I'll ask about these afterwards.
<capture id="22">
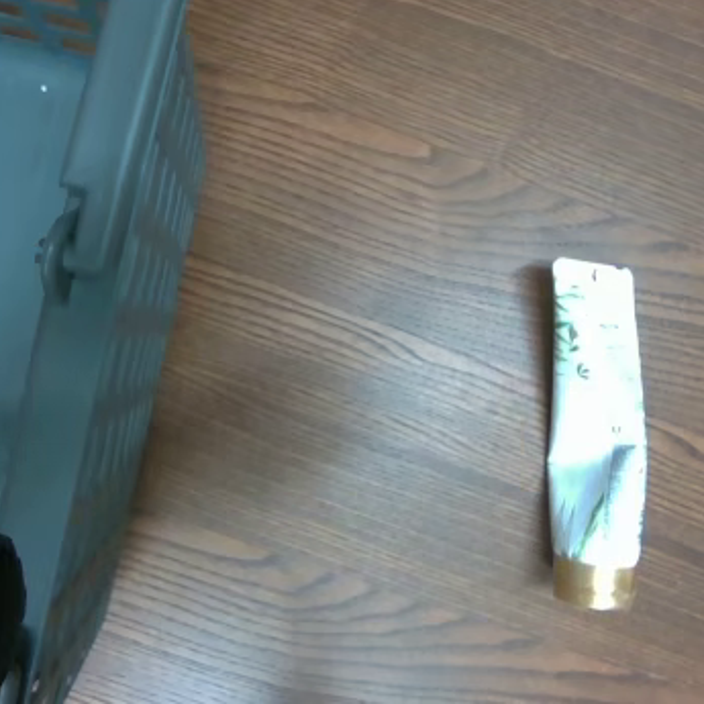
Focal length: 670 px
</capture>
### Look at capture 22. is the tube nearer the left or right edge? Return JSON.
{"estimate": "right"}

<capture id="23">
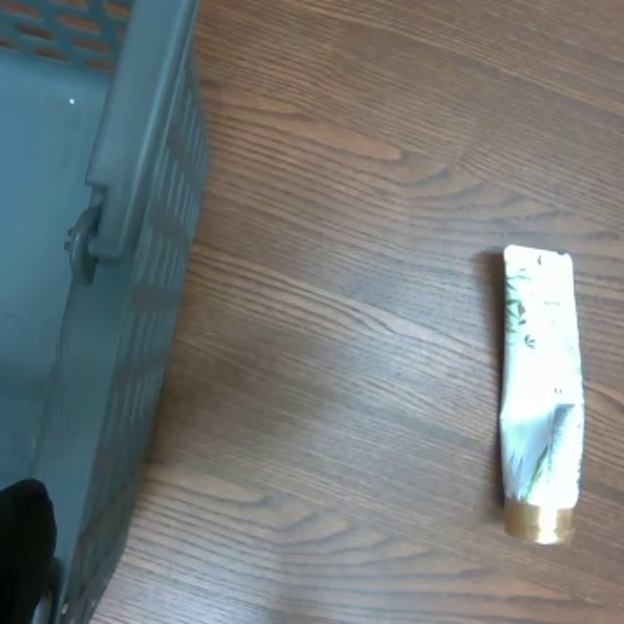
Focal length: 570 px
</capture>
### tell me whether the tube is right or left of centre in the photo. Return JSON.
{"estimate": "right"}

